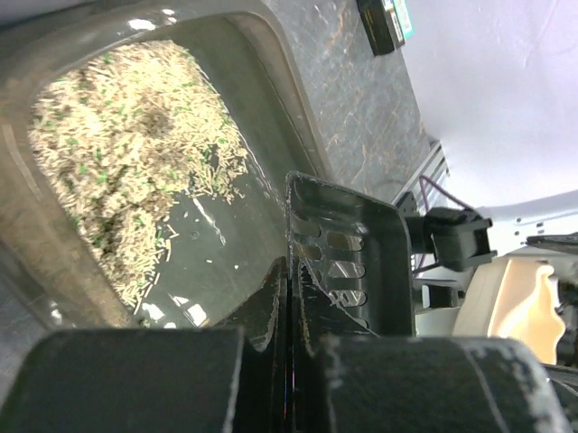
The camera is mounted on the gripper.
Is it more than 10 cm from the camera to the litter near 135,153? Don't guess: give none if it isn't shown.
Yep

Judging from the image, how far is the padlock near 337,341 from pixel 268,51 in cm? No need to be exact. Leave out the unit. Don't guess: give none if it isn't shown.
none

What distance is the scoop from the camera at in cm? No need to be exact. Leave out the unit. Don't guess: give none if it isn't shown.
19

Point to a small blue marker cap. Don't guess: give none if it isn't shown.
none

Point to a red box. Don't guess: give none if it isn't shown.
none

